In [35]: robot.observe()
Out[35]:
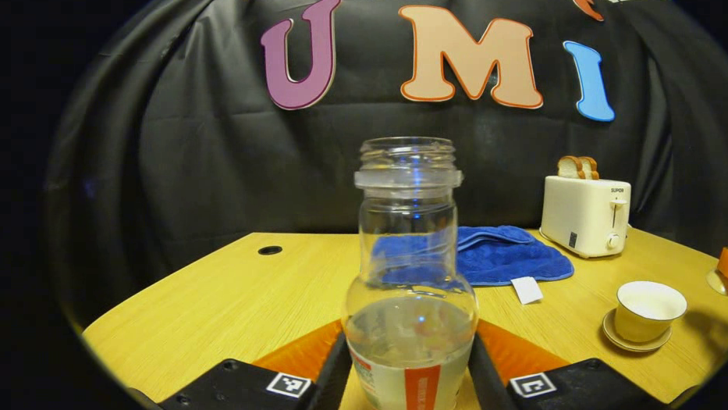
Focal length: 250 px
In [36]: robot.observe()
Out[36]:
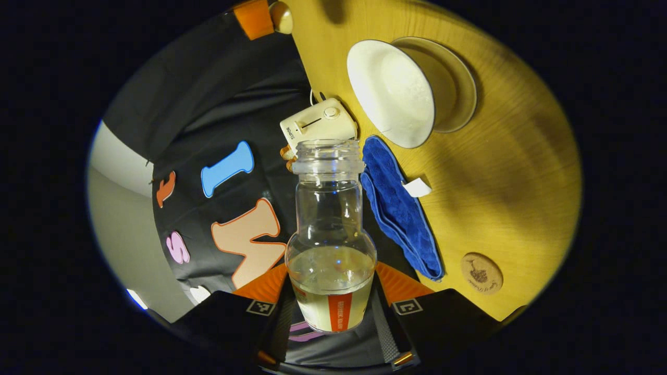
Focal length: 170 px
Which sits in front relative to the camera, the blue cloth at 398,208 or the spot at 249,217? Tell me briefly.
That would be the blue cloth at 398,208.

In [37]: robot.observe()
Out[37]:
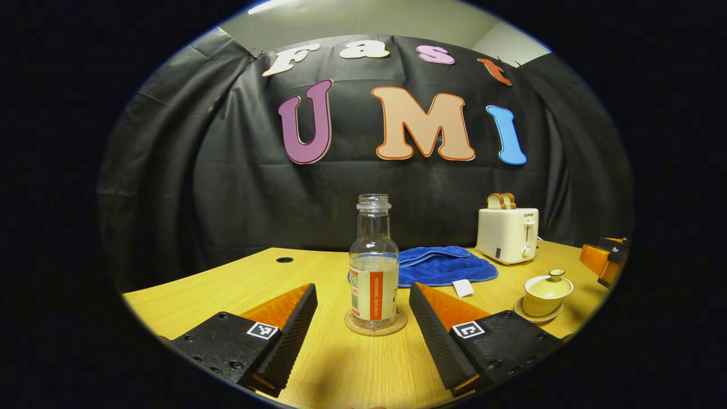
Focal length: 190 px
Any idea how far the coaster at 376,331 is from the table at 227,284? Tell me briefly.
It's about 0.304m.

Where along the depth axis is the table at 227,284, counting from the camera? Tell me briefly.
About 0.261m from the camera.

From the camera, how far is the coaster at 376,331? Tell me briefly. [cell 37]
I'd say 0.173m.

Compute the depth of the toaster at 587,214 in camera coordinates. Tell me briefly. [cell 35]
Roughly 0.289m from the viewpoint.

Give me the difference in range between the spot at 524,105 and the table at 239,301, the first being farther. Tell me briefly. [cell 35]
0.136m farther.

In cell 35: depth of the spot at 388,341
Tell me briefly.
Somewhere near 0.084m.

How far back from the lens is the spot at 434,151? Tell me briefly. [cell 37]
0.527m or so.

